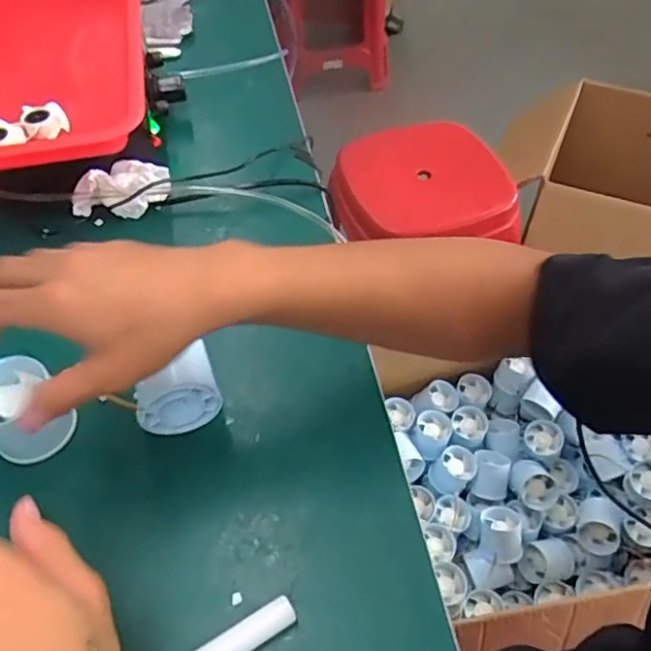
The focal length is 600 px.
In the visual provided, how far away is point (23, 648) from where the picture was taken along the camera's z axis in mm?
219

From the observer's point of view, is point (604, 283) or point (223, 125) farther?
point (223, 125)

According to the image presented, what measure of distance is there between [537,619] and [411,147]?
707 millimetres

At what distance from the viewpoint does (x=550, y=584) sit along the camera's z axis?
31.54 inches

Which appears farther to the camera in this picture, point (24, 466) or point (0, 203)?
point (0, 203)

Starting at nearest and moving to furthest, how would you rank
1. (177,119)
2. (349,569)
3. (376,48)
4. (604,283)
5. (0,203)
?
(604,283), (349,569), (0,203), (177,119), (376,48)

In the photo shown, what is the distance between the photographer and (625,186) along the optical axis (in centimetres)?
124.2

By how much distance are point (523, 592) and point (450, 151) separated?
0.679 m

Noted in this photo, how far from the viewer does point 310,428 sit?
1.414ft

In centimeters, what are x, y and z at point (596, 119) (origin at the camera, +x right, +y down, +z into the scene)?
(50.3, -38.3, 111.4)

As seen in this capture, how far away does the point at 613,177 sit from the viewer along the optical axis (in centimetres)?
122.4

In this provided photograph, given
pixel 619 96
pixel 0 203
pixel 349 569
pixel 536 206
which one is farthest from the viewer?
pixel 619 96

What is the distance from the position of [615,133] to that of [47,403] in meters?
1.162

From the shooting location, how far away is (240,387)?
17.00 inches

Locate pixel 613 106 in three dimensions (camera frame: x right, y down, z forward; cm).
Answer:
(53.0, -40.4, 110.2)

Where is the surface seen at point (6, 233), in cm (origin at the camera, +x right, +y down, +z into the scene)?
(-28.8, -8.3, 53.2)

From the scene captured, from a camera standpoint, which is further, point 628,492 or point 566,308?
point 628,492

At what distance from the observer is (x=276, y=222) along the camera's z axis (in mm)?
535

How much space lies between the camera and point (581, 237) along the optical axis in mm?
1013

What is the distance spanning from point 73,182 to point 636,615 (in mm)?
691

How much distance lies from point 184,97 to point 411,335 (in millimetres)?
414

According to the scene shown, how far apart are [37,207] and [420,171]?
2.101 feet

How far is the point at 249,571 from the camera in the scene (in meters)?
0.361
